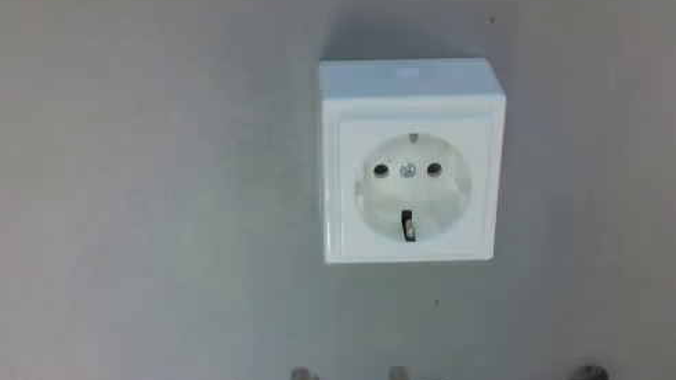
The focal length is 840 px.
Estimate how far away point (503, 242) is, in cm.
34.7
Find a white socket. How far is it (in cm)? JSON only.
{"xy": [411, 127], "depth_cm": 27.3}
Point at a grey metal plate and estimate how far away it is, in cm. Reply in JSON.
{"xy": [104, 227], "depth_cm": 34.5}
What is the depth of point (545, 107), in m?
0.322
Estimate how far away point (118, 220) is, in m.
0.344
